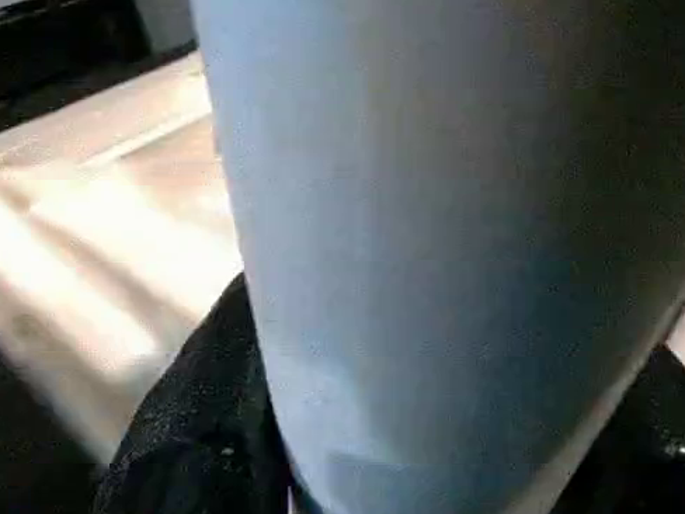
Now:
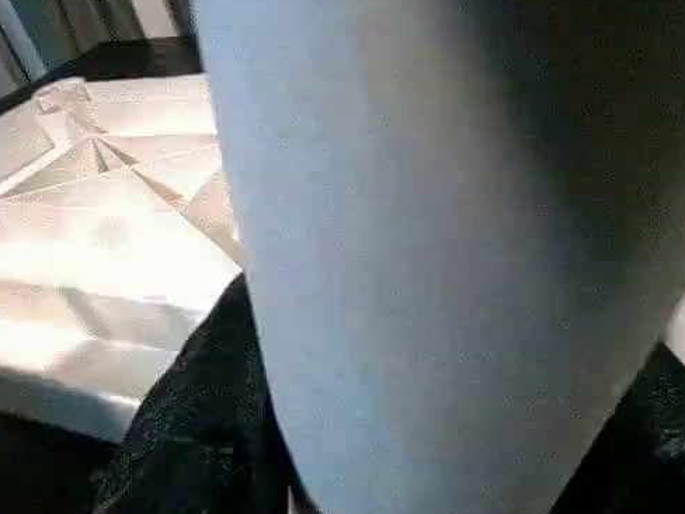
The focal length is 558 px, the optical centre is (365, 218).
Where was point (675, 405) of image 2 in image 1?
on the gripper
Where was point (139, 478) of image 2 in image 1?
on the gripper
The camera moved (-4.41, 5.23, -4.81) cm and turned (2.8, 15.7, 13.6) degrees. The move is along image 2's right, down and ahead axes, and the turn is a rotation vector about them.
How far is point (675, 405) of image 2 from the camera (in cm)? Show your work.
Match in image 1: it moves with the camera, so can't triangulate
Depth: about 7.2 cm
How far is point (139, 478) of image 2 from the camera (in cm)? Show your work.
Match in image 1: it moves with the camera, so can't triangulate
Depth: about 6.2 cm
